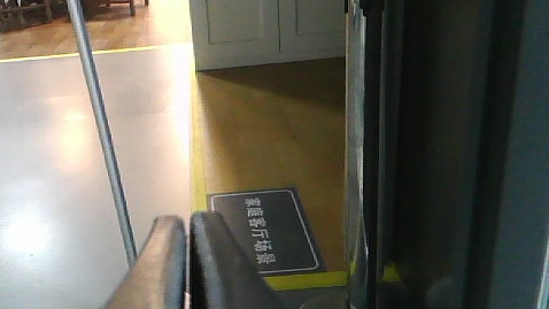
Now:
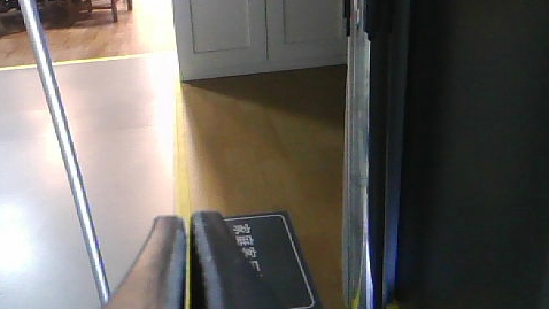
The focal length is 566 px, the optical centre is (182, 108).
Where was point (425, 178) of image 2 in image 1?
[417, 144]
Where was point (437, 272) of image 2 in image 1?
[426, 228]
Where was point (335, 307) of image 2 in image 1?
[337, 268]
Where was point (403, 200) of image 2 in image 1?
[398, 167]
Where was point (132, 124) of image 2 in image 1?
[150, 110]
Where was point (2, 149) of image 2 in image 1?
[28, 132]
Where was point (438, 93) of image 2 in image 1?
[427, 66]
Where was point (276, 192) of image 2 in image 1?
[285, 170]
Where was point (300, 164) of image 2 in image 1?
[308, 146]
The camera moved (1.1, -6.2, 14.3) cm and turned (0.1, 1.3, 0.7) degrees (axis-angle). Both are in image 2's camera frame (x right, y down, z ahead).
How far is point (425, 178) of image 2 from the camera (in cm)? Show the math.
Match in image 1: (417, 144)
Lens distortion: small
Corrected for the turn = (417, 144) rotated by (-0.1, -1.3, -0.7) degrees = (403, 142)
Disparity in y = 142 − 178 = -36 px
Pixels from centre = 142 − 108 = 34 px
Depth = (focal length × move down − pixels from centre × move ahead) ÷ disparity = (566 × (-6.2) − 34 × 14.3) ÷ (-36) = (-3509.2 − 486.2) ÷ (-36) = -3995.4 ÷ (-36) = 111.0 cm
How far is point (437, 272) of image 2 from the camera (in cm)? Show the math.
Match in image 1: (426, 228)
Lens distortion: small
Corrected for the turn = (426, 228) rotated by (-0.1, -1.3, -0.7) degrees = (412, 225)
Disparity in y = 225 − 272 = -47 px
Pixels from centre = 225 − 108 = 117 px
Depth = (focal length × move down − pixels from centre × move ahead) ÷ disparity = (566 × (-6.2) − 117 × 14.3) ÷ (-47) = (-3509.2 − 1673.1) ÷ (-47) = -5182.3 ÷ (-47) = 110.3 cm
